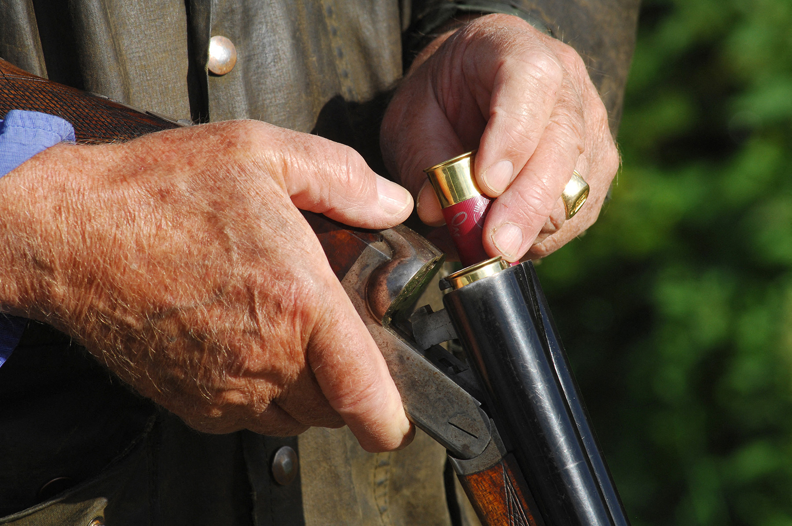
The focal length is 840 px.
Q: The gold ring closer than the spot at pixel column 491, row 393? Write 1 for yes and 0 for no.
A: 0
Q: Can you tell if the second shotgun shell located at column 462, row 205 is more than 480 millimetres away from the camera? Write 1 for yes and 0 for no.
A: 0
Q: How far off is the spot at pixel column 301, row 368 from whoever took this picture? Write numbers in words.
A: Three hundred sixteen millimetres
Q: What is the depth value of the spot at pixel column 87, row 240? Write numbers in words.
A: Two hundred eighty-eight millimetres
